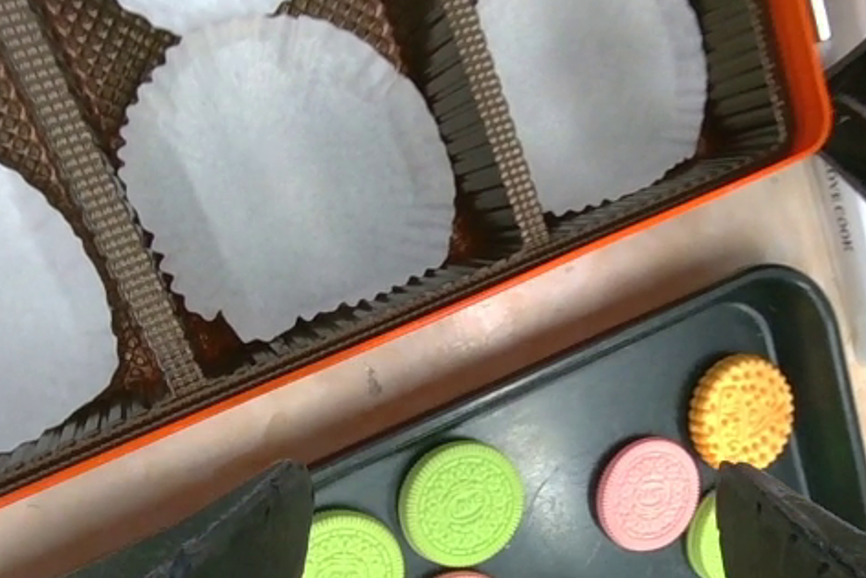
in the photo, which way should the gripper shift sideways to get out of the way of the black tray @ (608, 393)? Return JSON. Answer: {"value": "left"}
Is the end effector offset to the right relative to the orange cookie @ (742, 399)? Return JSON. Answer: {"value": false}
